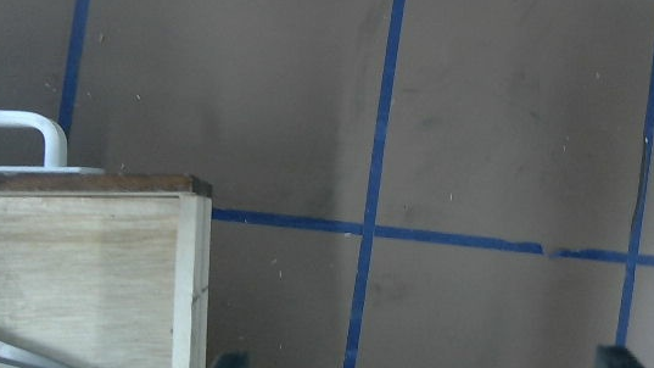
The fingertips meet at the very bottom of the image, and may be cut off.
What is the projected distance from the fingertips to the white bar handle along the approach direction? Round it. approx. 0.16 m
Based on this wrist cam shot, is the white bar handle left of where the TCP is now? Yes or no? yes
